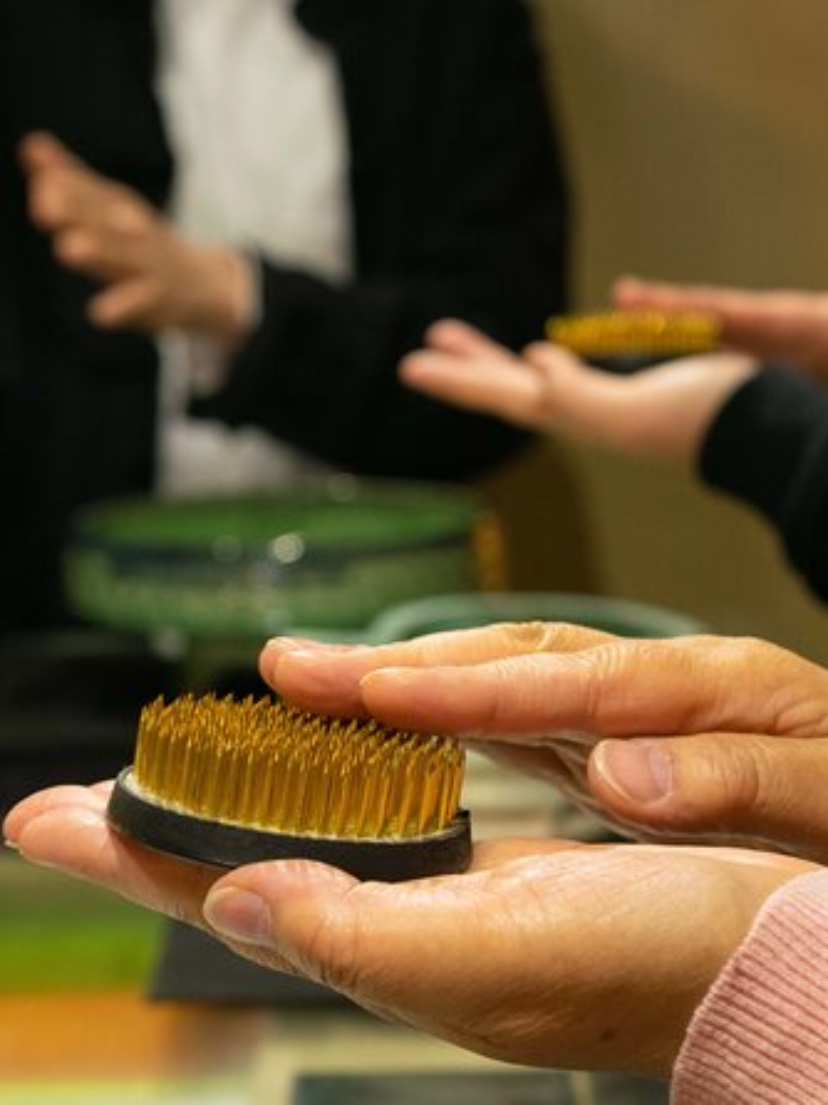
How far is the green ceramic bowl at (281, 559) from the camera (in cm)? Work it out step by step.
Edges: (63, 581), (497, 546)
Real span ≈ 24.5 cm
Span in pixels = sqrt((497 - 63)^2 + (581 - 546)^2) = 435 px
Focal length ≈ 1790 px
Depth = focal length * real span / span in pixels = 1790 * 24.5 / 435 = 100.8 cm
